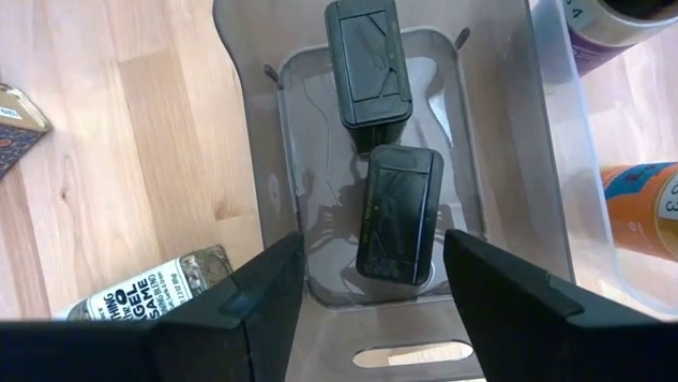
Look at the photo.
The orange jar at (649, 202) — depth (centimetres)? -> Roughly 15.2 centimetres.
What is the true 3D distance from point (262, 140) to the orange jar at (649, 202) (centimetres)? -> roughly 21.2 centimetres
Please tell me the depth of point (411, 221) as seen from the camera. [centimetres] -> Maybe 14.2 centimetres.
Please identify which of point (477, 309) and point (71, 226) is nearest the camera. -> Point (477, 309) is in front.
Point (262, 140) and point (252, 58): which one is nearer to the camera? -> I'd say point (252, 58).
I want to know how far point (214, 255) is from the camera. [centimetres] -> Close to 22.7 centimetres.
